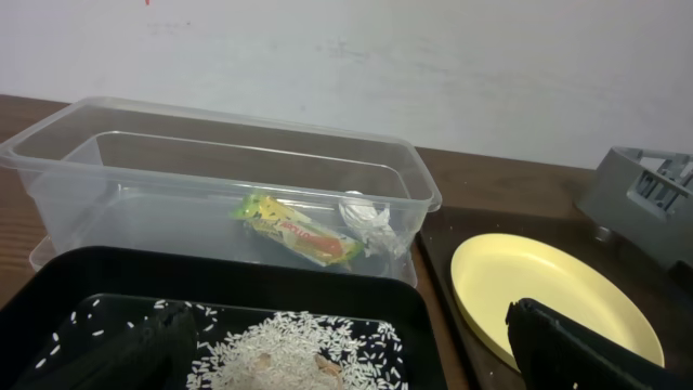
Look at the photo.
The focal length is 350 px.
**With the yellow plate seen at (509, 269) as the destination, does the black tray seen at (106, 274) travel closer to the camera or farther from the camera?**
Farther.

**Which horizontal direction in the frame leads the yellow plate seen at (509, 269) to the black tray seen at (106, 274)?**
Left.

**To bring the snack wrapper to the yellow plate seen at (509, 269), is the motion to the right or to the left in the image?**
Right.

